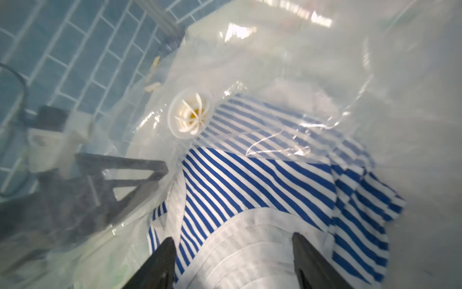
**Question:** Is the cloth at (310, 179) inside 20 centimeters of the manipulator's finger tips?
**Answer:** yes

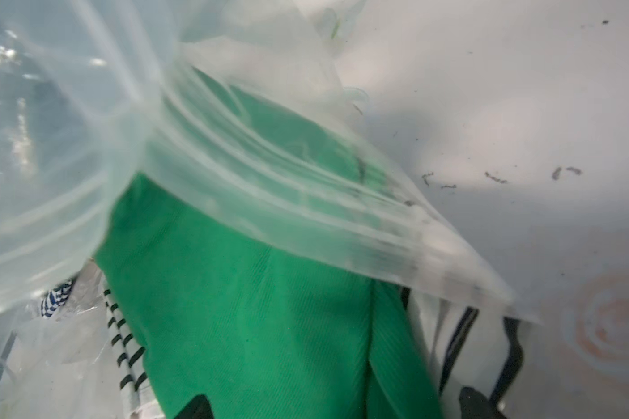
**Question:** Is the bright green ribbed garment at (260, 328) inside 10 centimeters of the manipulator's finger tips?
**Answer:** yes

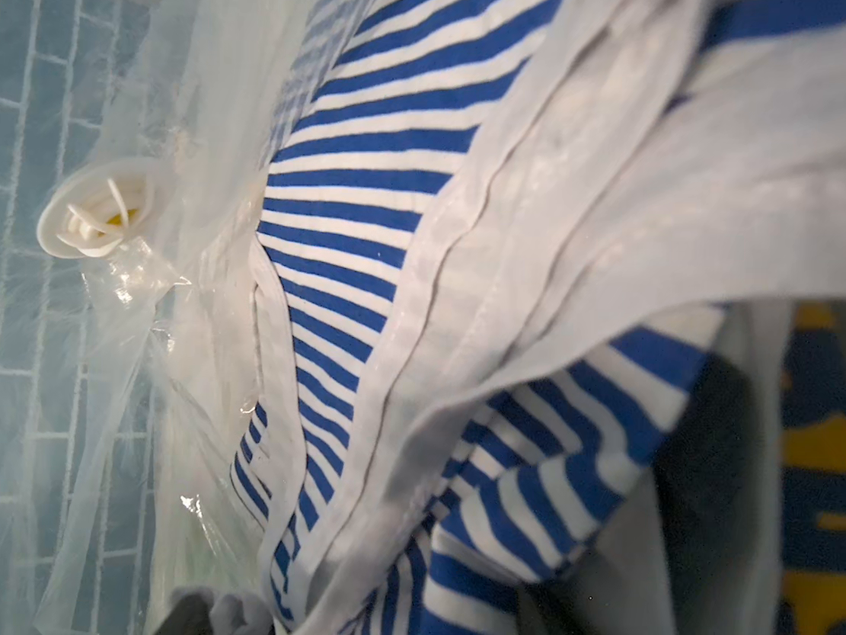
**Question:** Is the cloth at (483, 129) inside 4.6 centimeters of the manipulator's finger tips?
**Answer:** no

